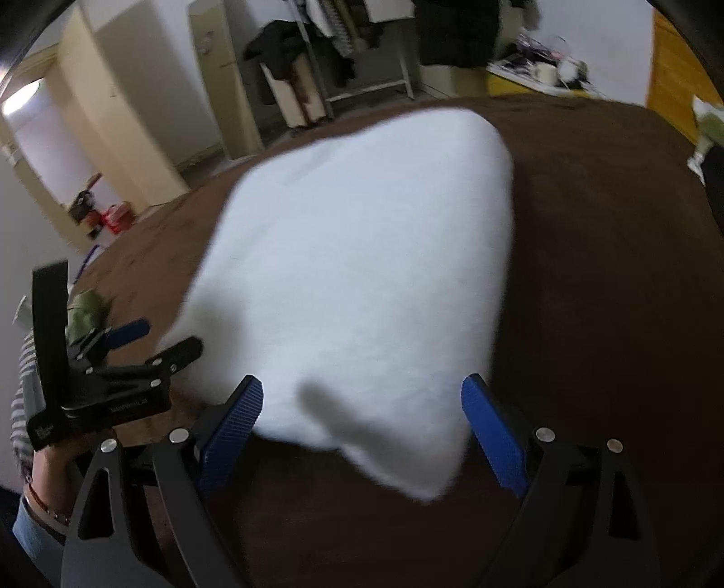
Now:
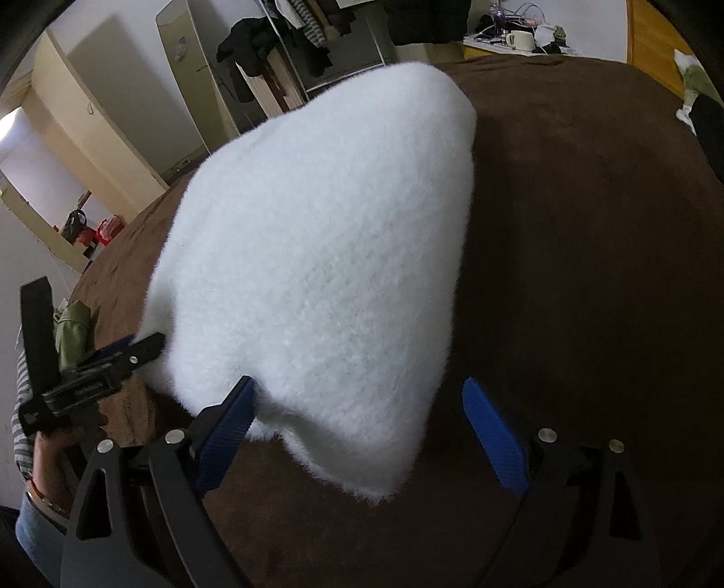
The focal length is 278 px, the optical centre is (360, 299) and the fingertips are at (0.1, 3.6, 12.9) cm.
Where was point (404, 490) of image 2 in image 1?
[452, 492]
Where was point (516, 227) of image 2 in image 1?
[540, 275]
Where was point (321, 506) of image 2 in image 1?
[358, 510]
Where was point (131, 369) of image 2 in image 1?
[169, 376]
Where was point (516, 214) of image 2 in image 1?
[540, 263]
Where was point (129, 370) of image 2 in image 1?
[168, 378]
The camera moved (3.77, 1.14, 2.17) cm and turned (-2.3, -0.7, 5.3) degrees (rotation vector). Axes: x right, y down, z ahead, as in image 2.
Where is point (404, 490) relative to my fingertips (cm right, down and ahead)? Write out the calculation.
Match in image 1: (452, 492)
Lens distortion: too large to triangulate
Depth ≈ 12.7 cm
Right of the camera ≈ 2.5 cm
Down from the camera ≈ 10.7 cm
Offset = (right, down, depth) − fingertips = (2.5, 10.7, 12.7) − (0.1, 3.6, 12.9) = (2.4, 7.1, -0.2) cm
Between the fingers? no
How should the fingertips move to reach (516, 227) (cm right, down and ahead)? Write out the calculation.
Match in image 1: (540, 275)
Lens distortion: too large to triangulate
Depth ≈ 18.0 cm
Right of the camera ≈ 11.7 cm
Down from the camera ≈ -5.4 cm
Offset = (right, down, depth) − fingertips = (11.7, -5.4, 18.0) − (0.1, 3.6, 12.9) = (11.6, -9.0, 5.1) cm
Between the fingers? no
